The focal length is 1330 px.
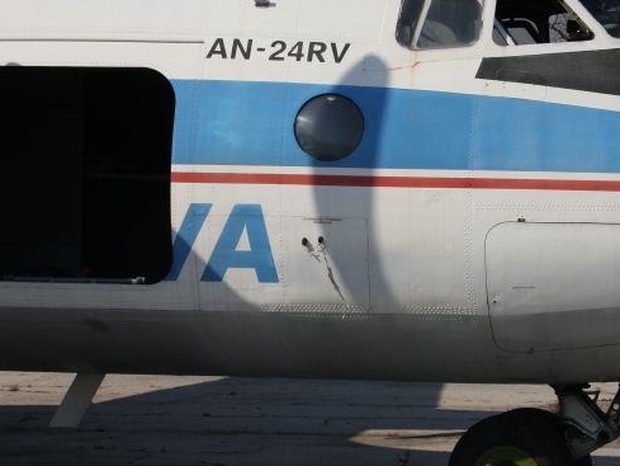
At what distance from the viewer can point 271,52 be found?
26.3 ft

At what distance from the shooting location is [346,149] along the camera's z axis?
25.5 feet

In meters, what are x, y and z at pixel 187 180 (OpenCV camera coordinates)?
(-0.72, -0.31, 7.96)

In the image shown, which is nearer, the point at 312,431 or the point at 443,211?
the point at 443,211

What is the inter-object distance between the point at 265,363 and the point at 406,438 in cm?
432

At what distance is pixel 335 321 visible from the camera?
789cm

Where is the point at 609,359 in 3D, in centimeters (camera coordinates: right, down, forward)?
(177, 76, 776)

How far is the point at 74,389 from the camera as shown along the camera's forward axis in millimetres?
8835

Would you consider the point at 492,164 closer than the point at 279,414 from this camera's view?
Yes

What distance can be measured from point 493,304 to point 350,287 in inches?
33.3

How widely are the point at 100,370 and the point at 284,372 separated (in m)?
1.24

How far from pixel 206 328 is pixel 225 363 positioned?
35 centimetres

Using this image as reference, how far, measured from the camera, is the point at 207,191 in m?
7.91

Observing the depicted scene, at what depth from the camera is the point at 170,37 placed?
814 cm

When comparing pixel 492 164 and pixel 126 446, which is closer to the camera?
pixel 492 164

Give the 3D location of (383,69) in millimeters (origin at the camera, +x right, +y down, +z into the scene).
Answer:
(436, -972, 7875)

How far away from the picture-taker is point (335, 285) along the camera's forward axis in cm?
781

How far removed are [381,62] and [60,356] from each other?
273cm

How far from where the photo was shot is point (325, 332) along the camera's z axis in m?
7.95

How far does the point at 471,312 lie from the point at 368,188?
3.08 ft

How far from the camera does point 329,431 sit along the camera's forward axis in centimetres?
1280
